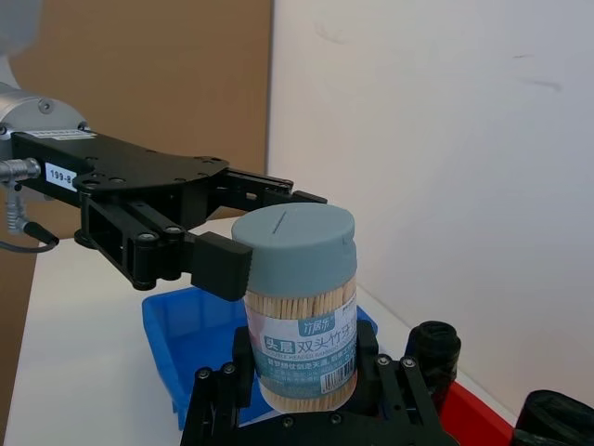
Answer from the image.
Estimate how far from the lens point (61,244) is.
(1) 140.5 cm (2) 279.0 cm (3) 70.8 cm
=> 3
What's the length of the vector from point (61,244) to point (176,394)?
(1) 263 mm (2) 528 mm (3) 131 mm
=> 2
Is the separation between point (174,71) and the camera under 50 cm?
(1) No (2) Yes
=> 1
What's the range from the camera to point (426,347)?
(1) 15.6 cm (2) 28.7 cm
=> 2
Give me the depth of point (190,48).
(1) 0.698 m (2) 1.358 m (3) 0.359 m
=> 1
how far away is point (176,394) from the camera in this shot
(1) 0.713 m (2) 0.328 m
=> 2
